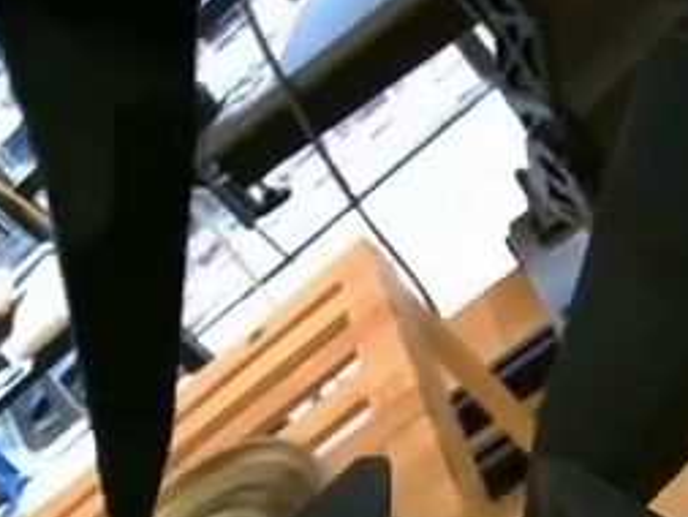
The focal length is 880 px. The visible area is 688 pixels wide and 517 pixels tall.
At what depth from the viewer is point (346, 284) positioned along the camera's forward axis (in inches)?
12.42

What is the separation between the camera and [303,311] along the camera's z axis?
32.6cm

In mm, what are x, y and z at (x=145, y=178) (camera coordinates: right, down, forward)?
(-18, -7, 81)

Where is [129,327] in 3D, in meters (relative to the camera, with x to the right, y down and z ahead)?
(-0.021, 0.007, 0.086)

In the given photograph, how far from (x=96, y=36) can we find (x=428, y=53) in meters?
0.65

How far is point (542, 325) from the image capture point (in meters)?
0.47

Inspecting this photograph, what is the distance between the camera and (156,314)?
86 mm

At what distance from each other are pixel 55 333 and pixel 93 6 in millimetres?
1845

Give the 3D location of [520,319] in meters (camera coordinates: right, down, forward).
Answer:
(0.101, 0.035, 0.495)

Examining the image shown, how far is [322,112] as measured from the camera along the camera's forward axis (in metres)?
0.74

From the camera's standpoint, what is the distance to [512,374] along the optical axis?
45.4 cm

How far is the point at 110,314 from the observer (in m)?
0.09

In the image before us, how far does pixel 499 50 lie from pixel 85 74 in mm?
307

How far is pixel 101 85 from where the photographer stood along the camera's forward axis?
7.7 centimetres

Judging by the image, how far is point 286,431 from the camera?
0.876ft
